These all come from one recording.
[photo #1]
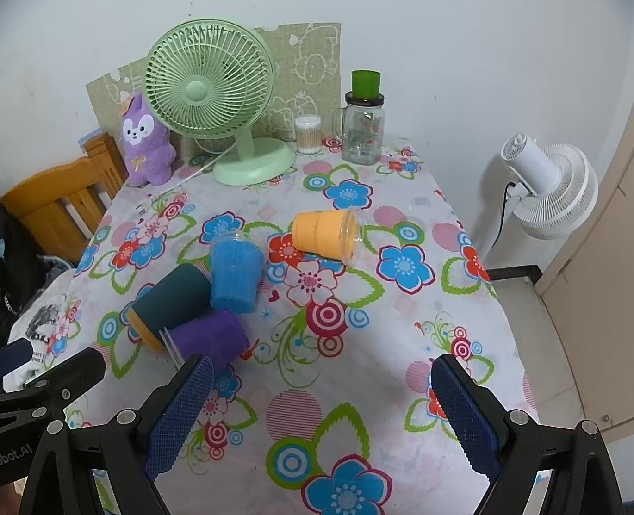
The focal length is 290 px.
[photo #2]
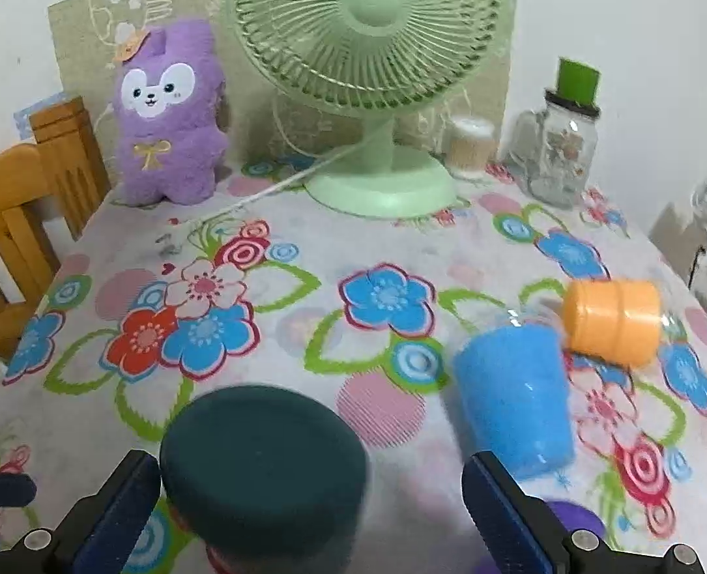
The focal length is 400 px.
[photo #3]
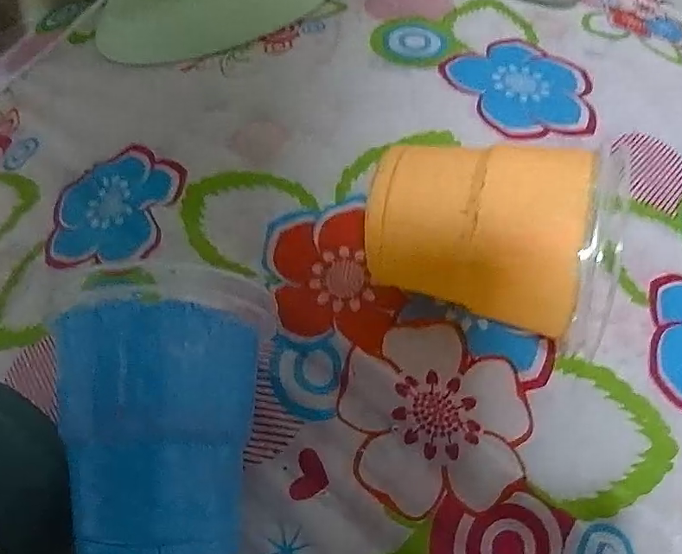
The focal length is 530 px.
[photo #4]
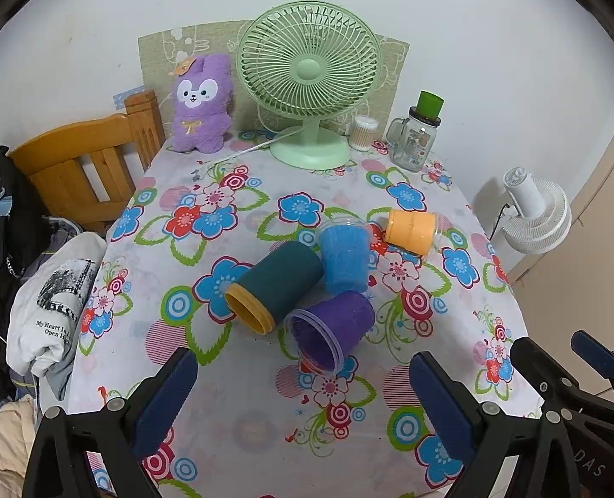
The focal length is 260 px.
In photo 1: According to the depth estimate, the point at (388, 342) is 30.7 cm from the camera.
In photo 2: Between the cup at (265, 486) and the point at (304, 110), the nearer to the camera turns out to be the cup at (265, 486).
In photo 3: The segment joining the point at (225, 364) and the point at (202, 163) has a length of 14.4 cm.
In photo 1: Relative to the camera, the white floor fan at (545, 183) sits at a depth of 52.3 cm.
